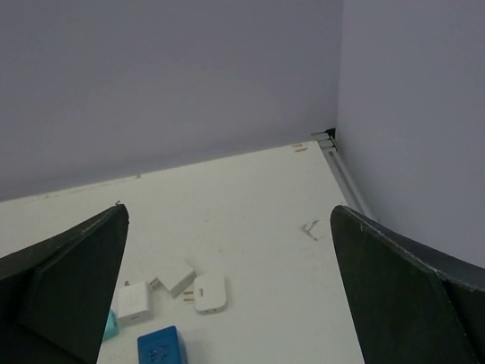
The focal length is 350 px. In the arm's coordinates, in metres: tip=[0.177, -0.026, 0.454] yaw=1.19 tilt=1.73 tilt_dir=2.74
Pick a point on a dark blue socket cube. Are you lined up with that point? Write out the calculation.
Dark blue socket cube: pixel (163, 363)
Spot straight below the gripper: below the image
Gap right in the image ≈ -0.154 m
Gap up in the image ≈ 0.085 m
Image right, in the arm's axes = (cos(yaw), sin(yaw)) = (cos(1.19), sin(1.19)) = (0.372, 0.928)
Image up, in the arm's axes = (-sin(yaw), cos(yaw)) = (-0.928, 0.372)
Move = gap right * image right + gap up * image up = -0.154 * (0.372, 0.928) + 0.085 * (-0.928, 0.372) = (-0.136, -0.111) m
Target = tip + move = (0.177, -0.026) + (-0.136, -0.111) = (0.041, -0.137) m
Length of the move = sqrt((-0.136)^2 + (-0.111)^2) = 0.176 m
Lined up (within 0.02 m)? 0.176 >= 0.02, so no
